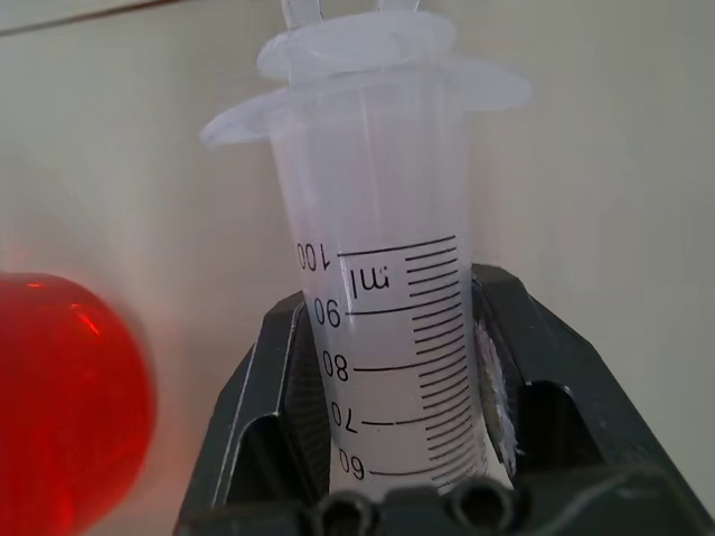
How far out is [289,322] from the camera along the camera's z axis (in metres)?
0.077

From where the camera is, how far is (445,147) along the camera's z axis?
0.076m

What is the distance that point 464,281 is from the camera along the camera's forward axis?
0.261 ft

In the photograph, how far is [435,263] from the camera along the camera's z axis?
0.249 ft

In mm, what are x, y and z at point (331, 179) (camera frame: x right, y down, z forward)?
(-4, -15, 75)

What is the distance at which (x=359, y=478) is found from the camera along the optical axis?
8.2 cm

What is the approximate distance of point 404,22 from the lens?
74mm

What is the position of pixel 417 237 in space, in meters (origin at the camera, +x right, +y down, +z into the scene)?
(0.010, -0.005, 0.075)

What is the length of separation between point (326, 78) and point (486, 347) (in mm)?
52

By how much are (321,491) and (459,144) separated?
62 millimetres

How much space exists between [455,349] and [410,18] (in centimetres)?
5.8

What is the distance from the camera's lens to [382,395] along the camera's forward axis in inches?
3.06

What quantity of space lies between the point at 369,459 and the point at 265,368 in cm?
2.8

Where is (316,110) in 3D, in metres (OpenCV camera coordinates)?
(-0.007, -0.026, 0.073)

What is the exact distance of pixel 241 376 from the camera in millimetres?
67

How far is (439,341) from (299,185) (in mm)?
37

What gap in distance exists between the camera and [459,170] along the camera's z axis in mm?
78
